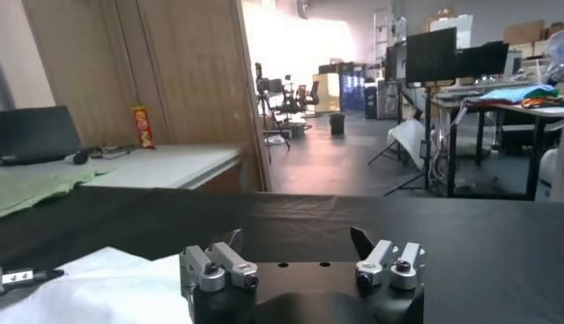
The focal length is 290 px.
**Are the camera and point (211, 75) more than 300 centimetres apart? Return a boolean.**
False

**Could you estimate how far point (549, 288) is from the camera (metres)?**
Approx. 0.316 metres.

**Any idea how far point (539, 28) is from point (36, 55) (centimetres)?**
Approx. 707.7 centimetres.

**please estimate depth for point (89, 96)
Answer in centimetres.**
Approx. 175.6 centimetres.

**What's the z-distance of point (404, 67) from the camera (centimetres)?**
Approx. 271.3 centimetres.

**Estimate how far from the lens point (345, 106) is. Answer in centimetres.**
Approx. 650.0 centimetres.

